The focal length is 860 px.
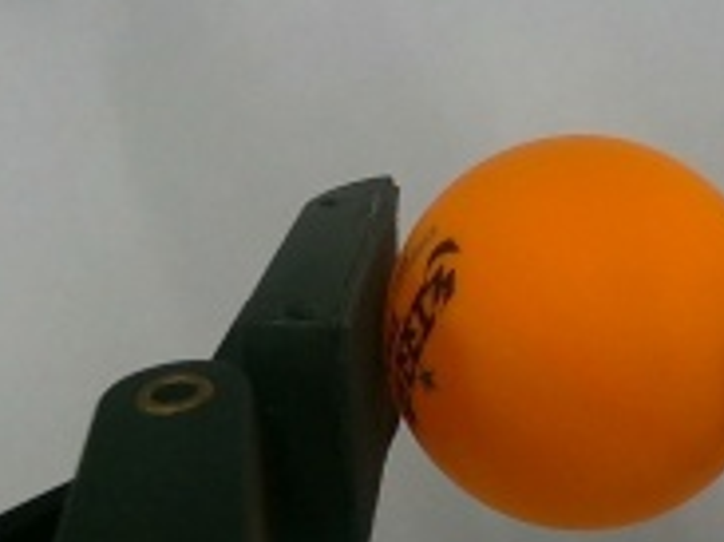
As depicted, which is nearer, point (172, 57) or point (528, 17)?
point (528, 17)

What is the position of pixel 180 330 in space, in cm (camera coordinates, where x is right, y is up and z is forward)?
(-3.6, -1.2, 18.6)

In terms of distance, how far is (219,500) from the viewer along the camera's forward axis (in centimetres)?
6.4

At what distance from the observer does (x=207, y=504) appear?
6.3cm

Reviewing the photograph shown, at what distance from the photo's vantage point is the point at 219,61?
0.197 m

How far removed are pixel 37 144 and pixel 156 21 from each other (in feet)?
0.125

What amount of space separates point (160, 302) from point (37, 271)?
30 mm

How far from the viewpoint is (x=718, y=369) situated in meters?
0.080

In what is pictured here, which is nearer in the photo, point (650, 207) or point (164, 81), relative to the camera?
point (650, 207)

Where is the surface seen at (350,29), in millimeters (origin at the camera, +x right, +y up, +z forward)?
(-2, 52, 189)

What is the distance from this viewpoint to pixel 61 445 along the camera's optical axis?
0.189 meters

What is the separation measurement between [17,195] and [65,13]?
0.146 ft

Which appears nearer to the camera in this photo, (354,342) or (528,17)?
(354,342)

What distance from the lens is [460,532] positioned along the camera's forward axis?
0.159m

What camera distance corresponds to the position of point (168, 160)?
196 millimetres

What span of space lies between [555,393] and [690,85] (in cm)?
10.6

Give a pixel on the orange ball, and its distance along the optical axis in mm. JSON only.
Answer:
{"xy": [579, 361], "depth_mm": 80}

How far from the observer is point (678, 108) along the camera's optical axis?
0.163 metres
